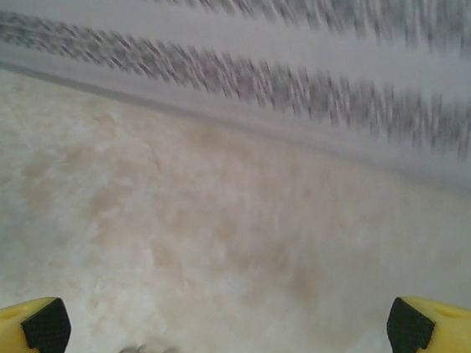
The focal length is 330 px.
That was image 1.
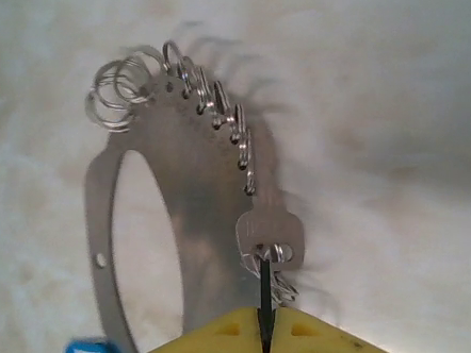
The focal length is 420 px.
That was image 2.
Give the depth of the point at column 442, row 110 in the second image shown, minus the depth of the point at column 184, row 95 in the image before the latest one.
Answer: -478 mm
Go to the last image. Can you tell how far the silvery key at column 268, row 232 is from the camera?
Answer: roughly 151 mm
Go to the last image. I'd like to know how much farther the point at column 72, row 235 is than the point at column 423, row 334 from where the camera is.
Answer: roughly 107 mm
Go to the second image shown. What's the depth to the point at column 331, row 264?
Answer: roughly 145 mm
